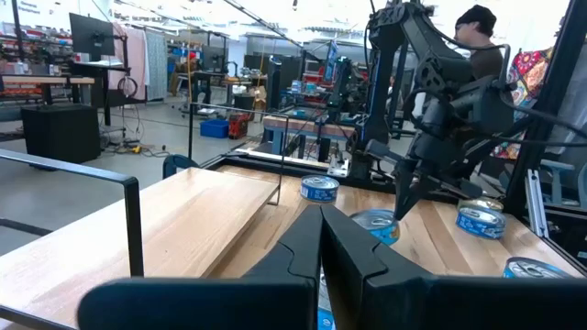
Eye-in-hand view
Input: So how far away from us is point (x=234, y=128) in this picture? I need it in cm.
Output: 453.4 centimeters
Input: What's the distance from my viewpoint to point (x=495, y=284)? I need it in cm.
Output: 3.5 centimeters
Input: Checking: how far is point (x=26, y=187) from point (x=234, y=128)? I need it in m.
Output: 2.572 meters
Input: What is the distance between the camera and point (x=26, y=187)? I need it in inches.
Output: 97.2 inches
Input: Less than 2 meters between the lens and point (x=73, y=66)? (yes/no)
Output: no
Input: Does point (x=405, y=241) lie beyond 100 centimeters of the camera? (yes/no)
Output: no
